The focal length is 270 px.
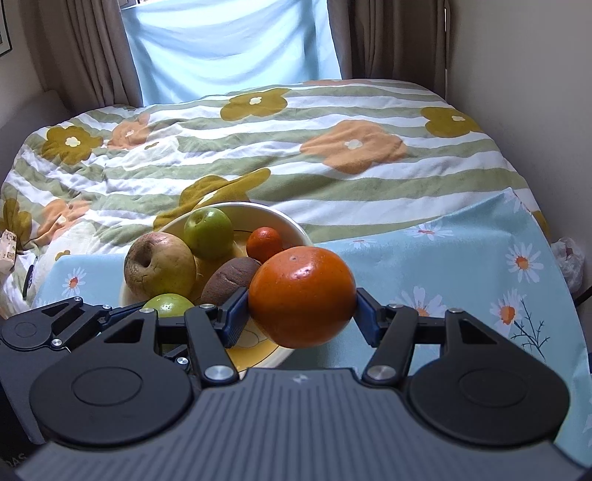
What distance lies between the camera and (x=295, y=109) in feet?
2.970

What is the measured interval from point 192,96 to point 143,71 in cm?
36.3

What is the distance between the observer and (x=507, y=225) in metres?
0.272

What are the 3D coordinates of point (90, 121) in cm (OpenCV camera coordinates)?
(-107.1, -54.4, 104.0)

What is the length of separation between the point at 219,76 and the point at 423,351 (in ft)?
5.048

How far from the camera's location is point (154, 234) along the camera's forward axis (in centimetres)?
23.3

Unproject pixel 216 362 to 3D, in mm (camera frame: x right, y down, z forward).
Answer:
(-21, 34, 62)

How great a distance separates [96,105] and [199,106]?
2.598ft

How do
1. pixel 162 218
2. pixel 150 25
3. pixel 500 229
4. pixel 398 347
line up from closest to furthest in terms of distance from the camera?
pixel 398 347
pixel 500 229
pixel 162 218
pixel 150 25

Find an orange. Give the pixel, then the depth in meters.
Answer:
(301, 296), 0.114 meters

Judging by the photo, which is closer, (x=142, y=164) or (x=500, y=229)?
(x=500, y=229)

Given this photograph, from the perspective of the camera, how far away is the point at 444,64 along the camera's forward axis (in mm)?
1023

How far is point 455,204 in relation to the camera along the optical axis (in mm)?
524

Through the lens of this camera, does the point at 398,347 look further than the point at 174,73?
No

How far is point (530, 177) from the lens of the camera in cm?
66.9

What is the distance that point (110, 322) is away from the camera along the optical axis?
0.157m

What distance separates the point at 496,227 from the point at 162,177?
833 mm

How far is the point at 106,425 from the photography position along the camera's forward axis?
0.105 ft
